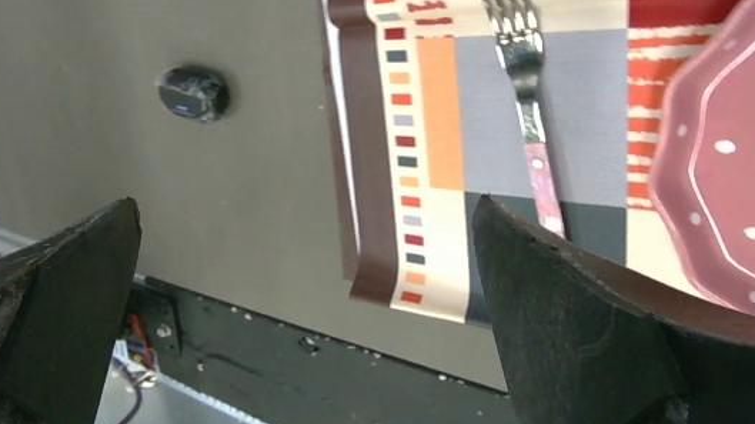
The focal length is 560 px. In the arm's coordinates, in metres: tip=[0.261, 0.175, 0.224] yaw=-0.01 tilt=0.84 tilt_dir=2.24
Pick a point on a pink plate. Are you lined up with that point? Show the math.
Pink plate: pixel (715, 160)
Going straight down, the gripper lands at: (522, 96)
Gap right in the image ≈ 0.094 m
Gap up in the image ≈ -0.019 m
Image right, in the arm's axes = (cos(yaw), sin(yaw)) = (cos(-0.01), sin(-0.01)) = (1.000, -0.010)
Image up, in the arm's axes = (-sin(yaw), cos(yaw)) = (0.010, 1.000)
Move = gap right * image right + gap up * image up = 0.094 * (1.000, -0.010) + (-0.019) * (0.010, 1.000) = (0.094, -0.020) m
Target = tip + move = (0.261, 0.175) + (0.094, -0.020) = (0.355, 0.155) m
Distance to move = sqrt(0.094^2 + (-0.020)^2) = 0.096 m
Lined up (within 0.02 m)? 0.096 >= 0.02, so no
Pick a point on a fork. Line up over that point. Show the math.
Fork: pixel (510, 6)
Going straight down, the gripper lands at: (522, 96)
Gap right in the image ≈ -0.009 m
Gap up in the image ≈ 0.050 m
Image right, in the arm's axes = (cos(yaw), sin(yaw)) = (cos(-0.01), sin(-0.01)) = (1.000, -0.010)
Image up, in the arm's axes = (-sin(yaw), cos(yaw)) = (0.010, 1.000)
Move = gap right * image right + gap up * image up = -0.009 * (1.000, -0.010) + 0.050 * (0.010, 1.000) = (-0.008, 0.050) m
Target = tip + move = (0.261, 0.175) + (-0.008, 0.050) = (0.253, 0.225) m
Distance to move = sqrt((-0.008)^2 + 0.050^2) = 0.051 m
Lined up already (within 0.02 m)? 0.051 >= 0.02, so no
